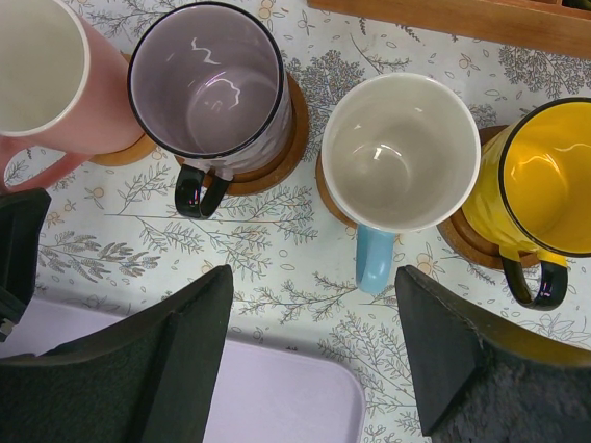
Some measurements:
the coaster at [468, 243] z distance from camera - 30 cm
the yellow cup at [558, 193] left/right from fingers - 18 cm to the right
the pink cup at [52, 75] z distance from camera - 26 cm
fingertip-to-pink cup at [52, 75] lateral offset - 17 cm to the left
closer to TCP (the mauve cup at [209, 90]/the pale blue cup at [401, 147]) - The pale blue cup
